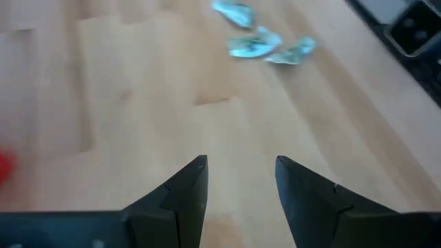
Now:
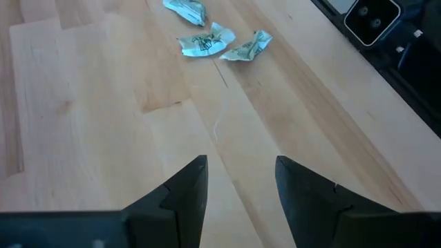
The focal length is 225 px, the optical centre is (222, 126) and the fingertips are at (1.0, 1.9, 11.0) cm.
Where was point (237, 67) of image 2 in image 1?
[281, 69]
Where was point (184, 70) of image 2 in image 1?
[231, 69]
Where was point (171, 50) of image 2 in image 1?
[220, 50]
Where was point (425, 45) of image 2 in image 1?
out of view
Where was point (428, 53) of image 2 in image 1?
out of view
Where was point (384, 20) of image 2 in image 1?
[430, 32]
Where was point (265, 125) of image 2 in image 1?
[306, 125]
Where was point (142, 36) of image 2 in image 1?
[193, 35]
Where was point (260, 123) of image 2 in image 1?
[301, 123]
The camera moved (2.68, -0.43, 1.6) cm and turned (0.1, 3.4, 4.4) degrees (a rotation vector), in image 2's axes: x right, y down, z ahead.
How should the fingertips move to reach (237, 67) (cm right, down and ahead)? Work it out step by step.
In image 1: (281, 69)
Lens distortion: small
Corrected for the turn = (281, 69) rotated by (-0.1, -3.4, -4.4) degrees = (262, 66)
Shift in x = 262 − 237 = 25 px
Pixels from centre = 262 − 222 = 40 px
Depth = (focal length × move right − pixels from centre × move ahead) / shift = (225 × 2.68 − 40 × 1.6) / 25 = (603 − 64) / 25 = 539 / 25 = 21.6 cm
Right of the camera = (x − centre x) × depth / focal length = (237 − 222) × 21.6 / 225 = 1.4 cm
Down from the camera = (y − centre y) × depth / focal length = (67 − 126) × 21.6 / 225 = -5.7 cm
Offset = (right, down, depth) − fingertips = (1.4, -5.7, 21.6) − (1.0, 1.9, 11.0) = (0.4, -7.6, 10.6) cm
Would the fingertips close on that exact spot? no
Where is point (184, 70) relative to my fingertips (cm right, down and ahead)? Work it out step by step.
In image 1: (231, 69)
Lens distortion: small
Corrected for the turn = (231, 69) rotated by (-0.1, -3.4, -4.4) degrees = (213, 69)
Shift in x = 213 − 184 = 29 px
Pixels from centre = 213 − 222 = -9 px
Depth = (focal length × move right − pixels from centre × move ahead) / shift = (225 × 2.68 − (-9) × 1.6) / 29 = (603 − (-14.4)) / 29 = 617.4 / 29 = 21.3 cm
Right of the camera = (x − centre x) × depth / focal length = (184 − 222) × 21.3 / 225 = -3.6 cm
Down from the camera = (y − centre y) × depth / focal length = (70 − 126) × 21.3 / 225 = -5.3 cm
Offset = (right, down, depth) − fingertips = (-3.6, -5.3, 21.3) − (1.0, 1.9, 11.0) = (-4.6, -7.2, 10.3) cm
Would the fingertips close on that exact spot? no
